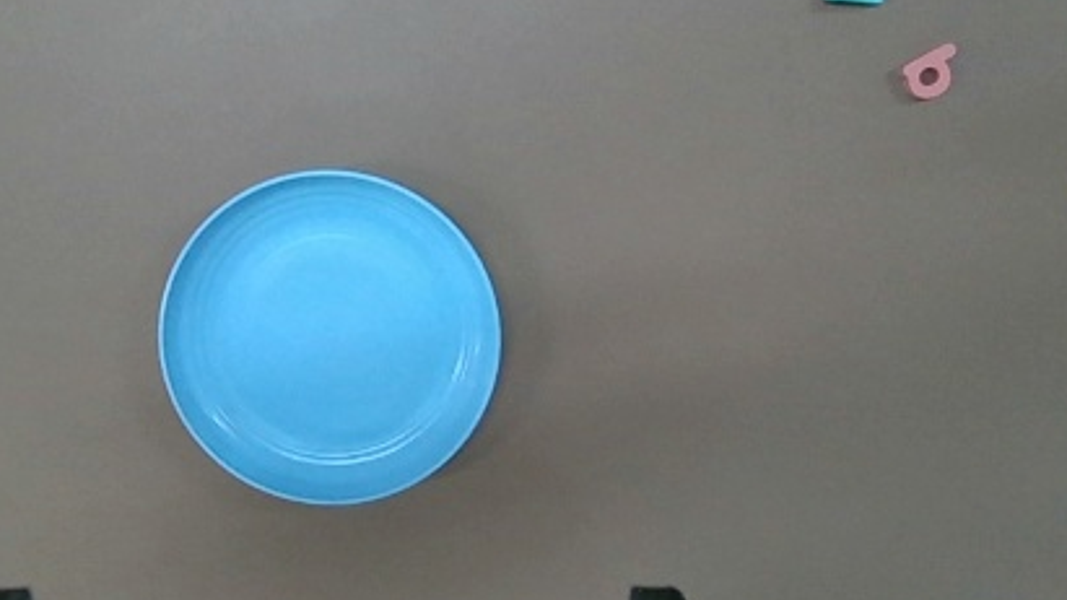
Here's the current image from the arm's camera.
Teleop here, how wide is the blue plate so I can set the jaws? I'd put it at 19.7 cm.
